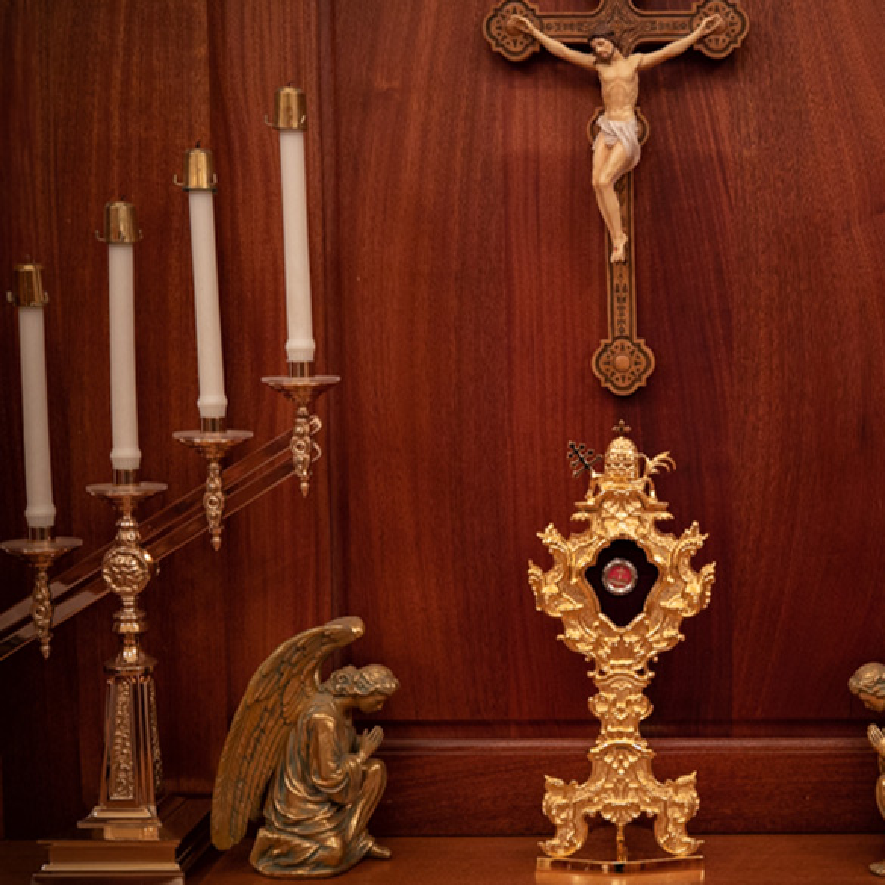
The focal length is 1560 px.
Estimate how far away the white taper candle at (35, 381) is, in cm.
169.9
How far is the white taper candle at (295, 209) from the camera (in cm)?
167.0
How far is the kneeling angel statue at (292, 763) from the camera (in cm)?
174.8
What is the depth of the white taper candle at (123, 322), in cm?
168.4
